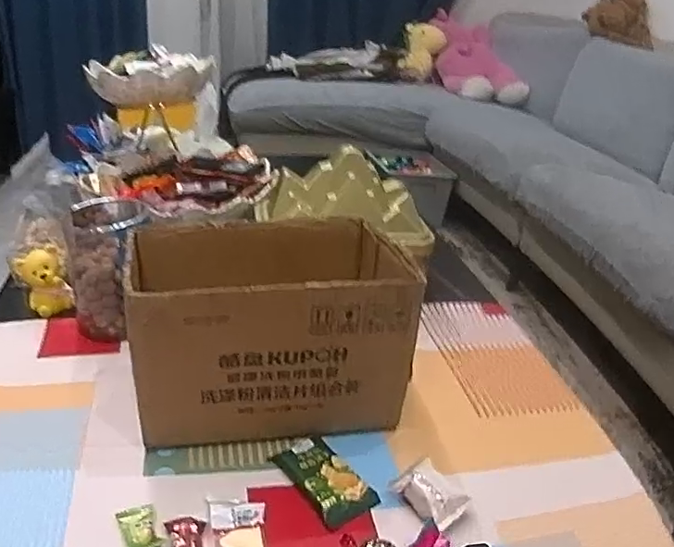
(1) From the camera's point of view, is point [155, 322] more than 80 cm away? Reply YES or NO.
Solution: NO.
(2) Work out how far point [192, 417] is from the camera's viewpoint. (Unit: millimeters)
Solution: Approx. 447 mm.
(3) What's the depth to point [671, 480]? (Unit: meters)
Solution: Approx. 1.040 m.
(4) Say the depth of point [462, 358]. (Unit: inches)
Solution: Approx. 25.2 in.
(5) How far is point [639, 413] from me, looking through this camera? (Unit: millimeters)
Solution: Approx. 1228 mm.
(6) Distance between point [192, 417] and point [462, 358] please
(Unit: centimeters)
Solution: Approx. 32.8 cm.
